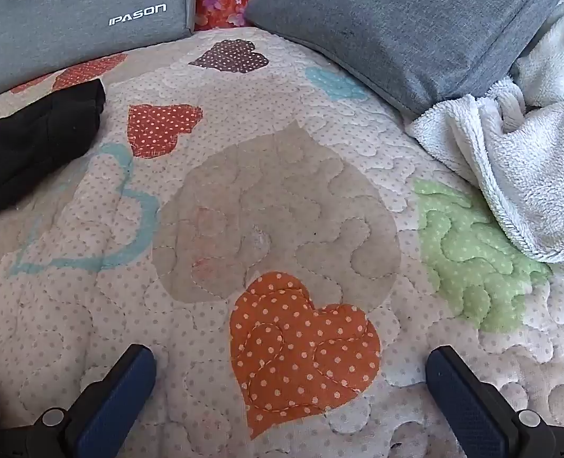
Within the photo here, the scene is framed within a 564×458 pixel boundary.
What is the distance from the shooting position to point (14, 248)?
4.91 inches

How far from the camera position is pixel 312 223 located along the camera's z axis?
0.14 metres

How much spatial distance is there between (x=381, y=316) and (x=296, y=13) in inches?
11.28

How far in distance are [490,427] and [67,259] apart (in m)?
0.17

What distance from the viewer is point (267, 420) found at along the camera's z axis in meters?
0.09

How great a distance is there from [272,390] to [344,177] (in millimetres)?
112

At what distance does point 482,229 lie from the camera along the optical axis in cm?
14.2

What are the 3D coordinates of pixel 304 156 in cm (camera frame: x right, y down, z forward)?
(1.2, -4.0, 17.7)

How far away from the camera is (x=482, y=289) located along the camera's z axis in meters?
0.12

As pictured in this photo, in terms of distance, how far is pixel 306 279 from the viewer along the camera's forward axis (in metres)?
0.12

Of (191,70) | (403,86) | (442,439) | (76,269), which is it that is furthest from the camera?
(191,70)

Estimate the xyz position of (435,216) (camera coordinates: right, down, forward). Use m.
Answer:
(0.076, -0.007, 0.148)

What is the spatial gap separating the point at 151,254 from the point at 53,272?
49 mm

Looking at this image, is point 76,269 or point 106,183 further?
point 106,183

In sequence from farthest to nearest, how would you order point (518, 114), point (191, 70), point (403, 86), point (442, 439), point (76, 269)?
point (191, 70) > point (403, 86) > point (518, 114) > point (76, 269) > point (442, 439)

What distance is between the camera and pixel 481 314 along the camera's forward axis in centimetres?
10.9

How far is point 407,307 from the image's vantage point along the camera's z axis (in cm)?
11.3

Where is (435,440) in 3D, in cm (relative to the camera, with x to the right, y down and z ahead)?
(4.8, 6.6, 7.7)

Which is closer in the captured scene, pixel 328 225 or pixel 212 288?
pixel 212 288

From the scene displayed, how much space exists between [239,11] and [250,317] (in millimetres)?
456

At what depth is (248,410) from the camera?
0.09 metres

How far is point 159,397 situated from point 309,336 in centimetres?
5.5

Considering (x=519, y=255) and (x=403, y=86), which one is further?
(x=403, y=86)
